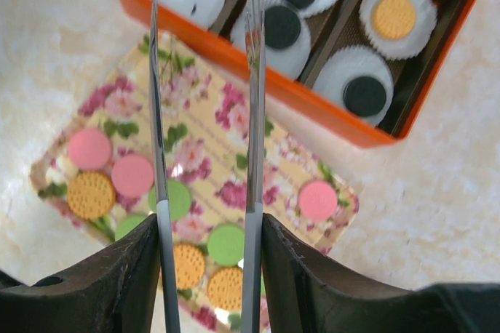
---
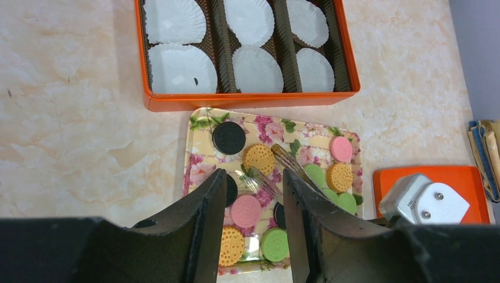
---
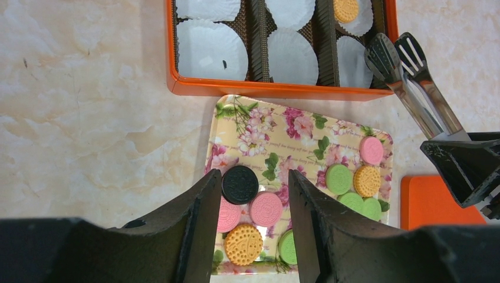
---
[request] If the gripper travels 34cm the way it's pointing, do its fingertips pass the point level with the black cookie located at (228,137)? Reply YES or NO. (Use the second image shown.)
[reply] YES
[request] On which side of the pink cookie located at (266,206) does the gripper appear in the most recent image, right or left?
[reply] Left
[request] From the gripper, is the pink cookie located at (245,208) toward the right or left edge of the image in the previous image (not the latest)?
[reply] Left
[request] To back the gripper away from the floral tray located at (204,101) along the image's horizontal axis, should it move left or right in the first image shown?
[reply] Right
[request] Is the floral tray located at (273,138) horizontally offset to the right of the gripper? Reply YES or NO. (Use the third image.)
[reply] YES
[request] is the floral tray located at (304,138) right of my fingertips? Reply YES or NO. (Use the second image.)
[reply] YES
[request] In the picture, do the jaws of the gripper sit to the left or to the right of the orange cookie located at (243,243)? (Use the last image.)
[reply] Right
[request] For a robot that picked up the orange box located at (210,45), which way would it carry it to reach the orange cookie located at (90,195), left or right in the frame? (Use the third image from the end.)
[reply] Left
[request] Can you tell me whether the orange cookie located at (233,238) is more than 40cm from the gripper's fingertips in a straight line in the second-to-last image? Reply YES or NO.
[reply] NO
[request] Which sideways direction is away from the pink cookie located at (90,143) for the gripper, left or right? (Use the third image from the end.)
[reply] Right
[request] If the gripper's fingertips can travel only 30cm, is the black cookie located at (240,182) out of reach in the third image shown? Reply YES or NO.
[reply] NO
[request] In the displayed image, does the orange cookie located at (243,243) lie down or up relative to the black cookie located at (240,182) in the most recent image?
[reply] Down
